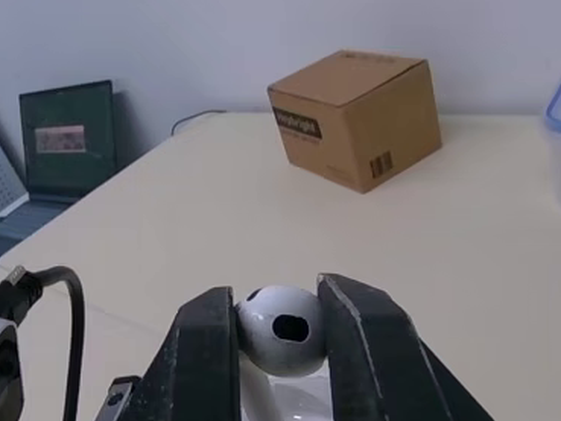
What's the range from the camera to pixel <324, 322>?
Roughly 9.4 centimeters
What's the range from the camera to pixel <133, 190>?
Roughly 75.9 centimeters
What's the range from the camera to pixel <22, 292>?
Roughly 16.9 centimeters
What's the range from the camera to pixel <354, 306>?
Roughly 8.4 centimeters
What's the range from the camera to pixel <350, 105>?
Roughly 53.8 centimeters
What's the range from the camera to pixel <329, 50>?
Roughly 71.5 centimeters
